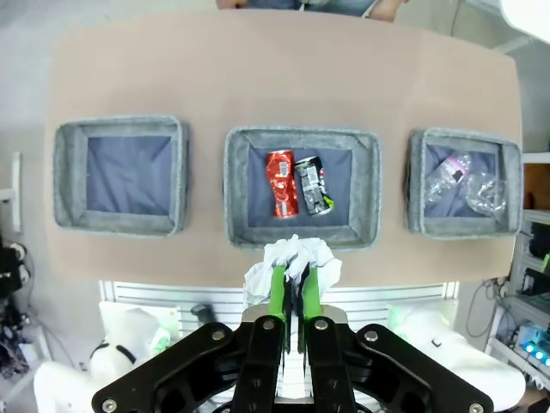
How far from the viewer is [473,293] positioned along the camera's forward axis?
164.8 cm

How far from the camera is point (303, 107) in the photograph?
0.602 metres

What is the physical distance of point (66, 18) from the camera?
1313mm

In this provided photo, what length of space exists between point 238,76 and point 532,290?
2.012m

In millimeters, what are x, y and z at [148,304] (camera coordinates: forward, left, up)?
(783, 359, -256)

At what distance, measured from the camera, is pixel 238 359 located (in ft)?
0.335

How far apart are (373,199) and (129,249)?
0.515m

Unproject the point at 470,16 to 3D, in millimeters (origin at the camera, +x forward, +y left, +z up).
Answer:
(1414, -1198, 1213)

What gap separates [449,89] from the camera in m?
0.607

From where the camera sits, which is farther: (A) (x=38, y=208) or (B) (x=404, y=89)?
(A) (x=38, y=208)

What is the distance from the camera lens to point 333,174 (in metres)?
0.615

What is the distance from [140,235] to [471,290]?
187.9 centimetres

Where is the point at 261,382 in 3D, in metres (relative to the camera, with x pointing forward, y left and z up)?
(0.081, 0.005, -0.049)

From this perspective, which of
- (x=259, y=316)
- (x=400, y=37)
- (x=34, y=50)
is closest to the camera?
(x=259, y=316)

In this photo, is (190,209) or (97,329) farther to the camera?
(97,329)

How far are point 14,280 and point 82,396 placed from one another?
1475 millimetres

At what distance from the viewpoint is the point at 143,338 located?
686 millimetres

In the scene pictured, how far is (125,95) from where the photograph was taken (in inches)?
22.89

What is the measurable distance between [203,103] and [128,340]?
1.844 ft

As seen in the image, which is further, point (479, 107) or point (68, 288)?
point (68, 288)

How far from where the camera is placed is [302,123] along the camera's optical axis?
60.6 cm

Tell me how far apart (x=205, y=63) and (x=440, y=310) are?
896mm

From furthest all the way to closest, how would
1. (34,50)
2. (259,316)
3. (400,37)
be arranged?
(34,50) > (400,37) > (259,316)
